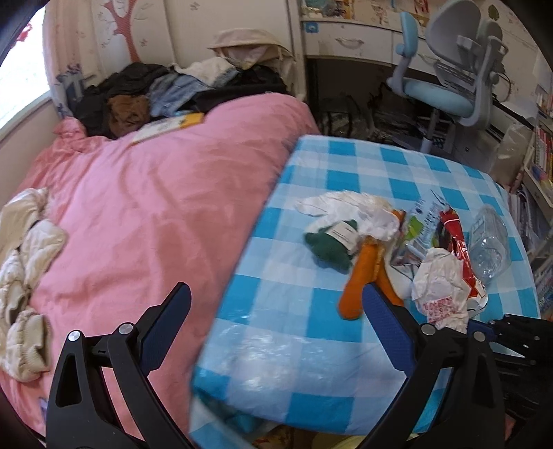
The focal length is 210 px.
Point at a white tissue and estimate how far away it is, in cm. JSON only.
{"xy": [440, 290], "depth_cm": 13.1}
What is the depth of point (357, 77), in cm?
113.9
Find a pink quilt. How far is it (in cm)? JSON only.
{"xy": [154, 214], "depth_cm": 24.6}
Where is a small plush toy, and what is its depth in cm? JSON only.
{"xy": [325, 247], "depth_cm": 22.8}
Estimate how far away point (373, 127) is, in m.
1.136
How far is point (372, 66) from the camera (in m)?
1.037
